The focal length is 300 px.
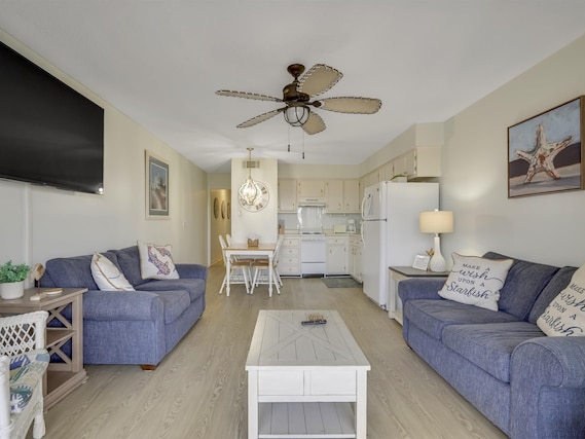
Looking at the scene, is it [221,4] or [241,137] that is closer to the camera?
[221,4]

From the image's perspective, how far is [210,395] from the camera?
2007 mm

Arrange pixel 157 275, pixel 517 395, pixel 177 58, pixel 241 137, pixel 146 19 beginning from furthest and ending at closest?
pixel 241 137 → pixel 157 275 → pixel 177 58 → pixel 146 19 → pixel 517 395

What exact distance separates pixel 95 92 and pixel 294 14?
2.15m

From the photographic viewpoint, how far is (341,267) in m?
6.43

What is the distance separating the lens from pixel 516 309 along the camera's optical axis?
7.55 ft

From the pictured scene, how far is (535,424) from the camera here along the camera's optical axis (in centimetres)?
143

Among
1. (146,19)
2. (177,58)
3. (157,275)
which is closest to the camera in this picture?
(146,19)

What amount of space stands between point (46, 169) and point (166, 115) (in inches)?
63.1

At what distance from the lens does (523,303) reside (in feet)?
7.44

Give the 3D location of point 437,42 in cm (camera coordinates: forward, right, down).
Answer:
(215, 100, -122)

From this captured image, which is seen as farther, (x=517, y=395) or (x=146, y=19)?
(x=146, y=19)

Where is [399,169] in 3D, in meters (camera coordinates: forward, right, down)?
(4.50, 1.55, -0.73)

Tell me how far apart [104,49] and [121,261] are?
75.1 inches

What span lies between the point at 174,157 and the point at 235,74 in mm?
2941

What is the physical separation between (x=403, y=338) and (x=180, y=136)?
3.81m

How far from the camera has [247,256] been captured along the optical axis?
5.62 metres

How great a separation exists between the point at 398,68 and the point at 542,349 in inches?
83.6

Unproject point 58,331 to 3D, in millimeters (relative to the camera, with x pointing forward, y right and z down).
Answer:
(2055, -1640, 783)

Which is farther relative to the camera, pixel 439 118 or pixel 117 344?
pixel 439 118

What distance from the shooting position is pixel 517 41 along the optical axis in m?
2.19

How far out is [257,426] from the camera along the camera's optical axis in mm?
1524

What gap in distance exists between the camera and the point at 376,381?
2226mm
